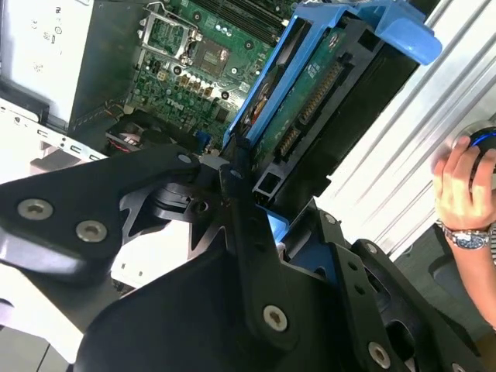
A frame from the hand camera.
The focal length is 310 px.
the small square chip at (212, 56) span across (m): 0.041
